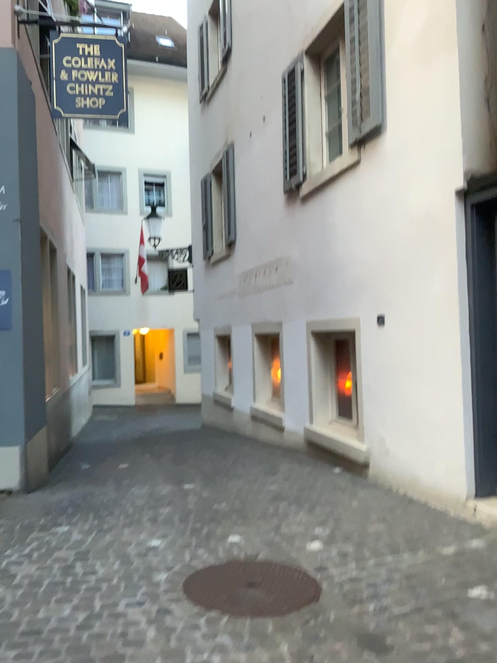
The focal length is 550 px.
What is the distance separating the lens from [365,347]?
4918 mm

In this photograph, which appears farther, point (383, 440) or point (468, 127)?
point (383, 440)

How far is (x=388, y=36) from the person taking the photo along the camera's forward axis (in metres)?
4.43

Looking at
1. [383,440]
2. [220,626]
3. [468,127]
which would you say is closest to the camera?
[220,626]

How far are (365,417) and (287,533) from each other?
1619 millimetres

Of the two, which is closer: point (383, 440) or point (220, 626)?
point (220, 626)

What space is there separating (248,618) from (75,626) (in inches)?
29.5

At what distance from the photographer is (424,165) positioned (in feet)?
13.1

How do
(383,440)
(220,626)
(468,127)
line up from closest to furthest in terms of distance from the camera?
(220,626)
(468,127)
(383,440)

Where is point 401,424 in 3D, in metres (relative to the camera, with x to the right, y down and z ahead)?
(1.21, 0.79, 4.35)

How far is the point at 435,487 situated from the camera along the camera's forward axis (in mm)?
3926

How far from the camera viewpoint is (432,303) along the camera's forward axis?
12.9 ft

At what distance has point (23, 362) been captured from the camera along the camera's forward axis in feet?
15.4

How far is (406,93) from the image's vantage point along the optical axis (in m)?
4.18

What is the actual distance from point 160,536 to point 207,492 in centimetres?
117

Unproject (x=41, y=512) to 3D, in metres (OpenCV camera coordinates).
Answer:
(-1.49, 1.37, 4.02)

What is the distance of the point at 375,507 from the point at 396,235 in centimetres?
207

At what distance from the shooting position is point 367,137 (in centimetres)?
477

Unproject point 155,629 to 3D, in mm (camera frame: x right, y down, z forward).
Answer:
(-389, 1289, 2340)

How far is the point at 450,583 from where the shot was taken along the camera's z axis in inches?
109

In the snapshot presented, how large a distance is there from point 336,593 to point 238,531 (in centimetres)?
110

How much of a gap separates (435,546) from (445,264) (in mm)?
1810
